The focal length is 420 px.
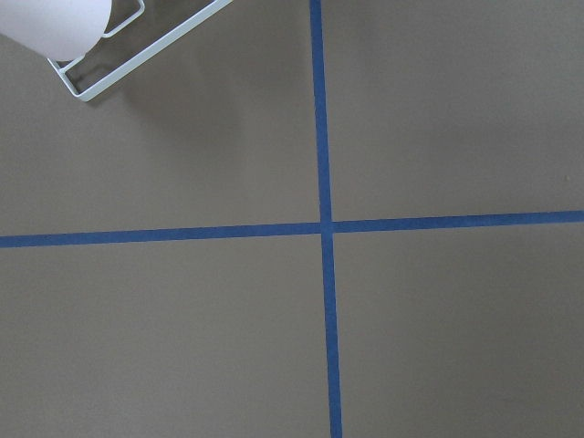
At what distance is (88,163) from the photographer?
36.6cm

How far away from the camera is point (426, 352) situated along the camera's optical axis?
35.5 cm

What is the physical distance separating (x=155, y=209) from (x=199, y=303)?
0.089 m

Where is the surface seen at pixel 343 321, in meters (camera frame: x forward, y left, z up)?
(0.358, -0.043, -0.084)

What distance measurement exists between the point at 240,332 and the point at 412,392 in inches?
6.03

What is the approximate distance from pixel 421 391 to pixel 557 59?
0.991 ft

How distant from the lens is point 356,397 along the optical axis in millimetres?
356

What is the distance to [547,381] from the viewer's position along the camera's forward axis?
35.2cm

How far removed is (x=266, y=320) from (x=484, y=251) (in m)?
0.191

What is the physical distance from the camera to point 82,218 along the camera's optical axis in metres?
0.365

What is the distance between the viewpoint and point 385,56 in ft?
1.182

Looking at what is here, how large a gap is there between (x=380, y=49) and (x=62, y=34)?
0.240m

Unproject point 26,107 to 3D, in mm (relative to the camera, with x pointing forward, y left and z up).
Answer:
(368, 232, 100)

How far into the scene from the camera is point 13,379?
1.197 feet

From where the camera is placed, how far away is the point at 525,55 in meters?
0.357

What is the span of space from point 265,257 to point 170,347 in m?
0.112

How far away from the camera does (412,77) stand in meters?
0.359

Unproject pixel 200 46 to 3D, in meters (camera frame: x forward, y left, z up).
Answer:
(0.365, 0.079, 0.150)
